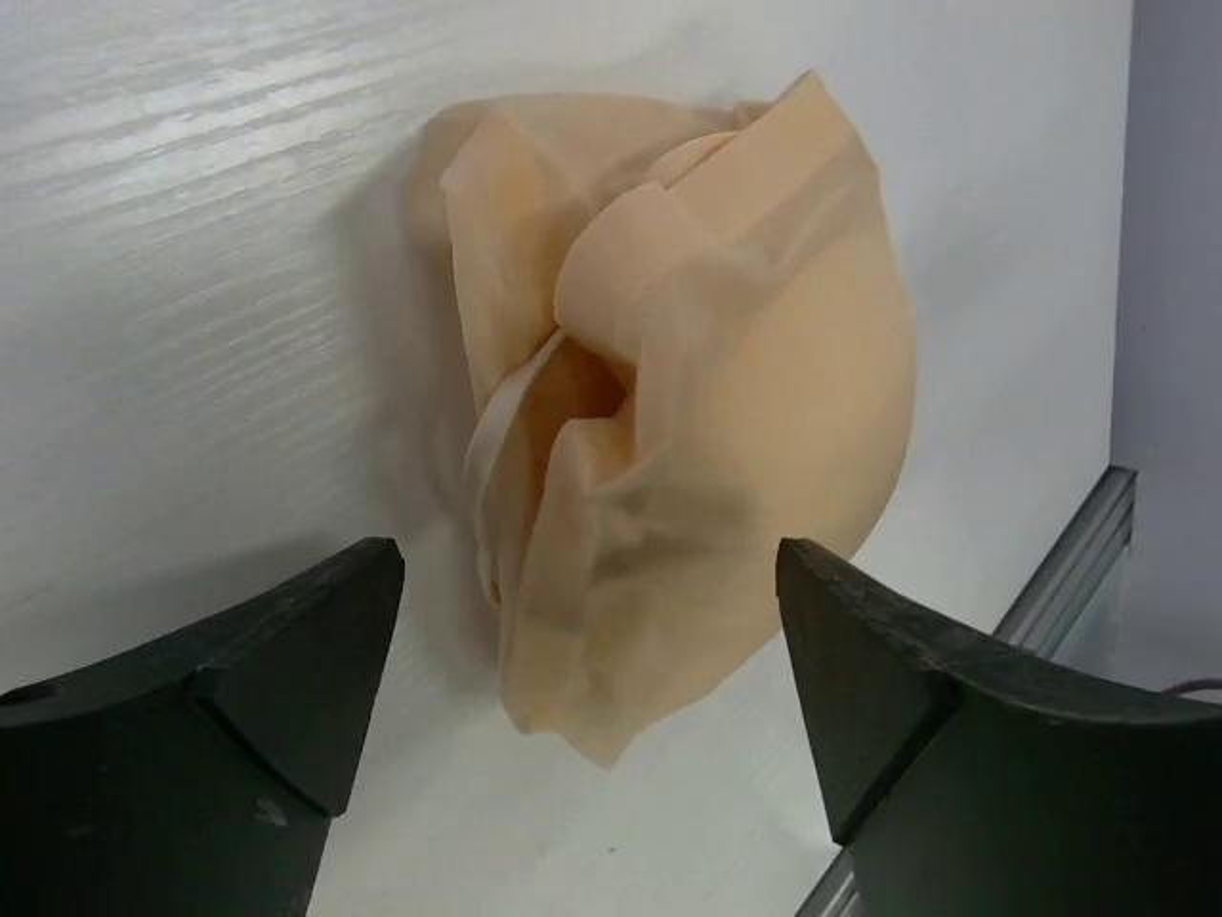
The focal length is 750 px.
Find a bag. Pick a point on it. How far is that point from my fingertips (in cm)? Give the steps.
Where the fingertips would meet: pixel (587, 550), depth ~ 14.9 cm
Bag: pixel (690, 335), depth ~ 13.1 cm
Forward = object depth - fingertip depth = 13.1 - 14.9 = -1.8 cm
Right of the fingertips ~ 1.9 cm
Down from the fingertips ~ -4.0 cm
Distance = sqrt(forward**2 + right**2 + down**2) = sqrt((-1.8)**2 + 1.9**2 + (-4.0)**2) = 4.8 cm
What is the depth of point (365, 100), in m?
0.14
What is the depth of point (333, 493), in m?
0.15
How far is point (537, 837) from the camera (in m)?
0.22
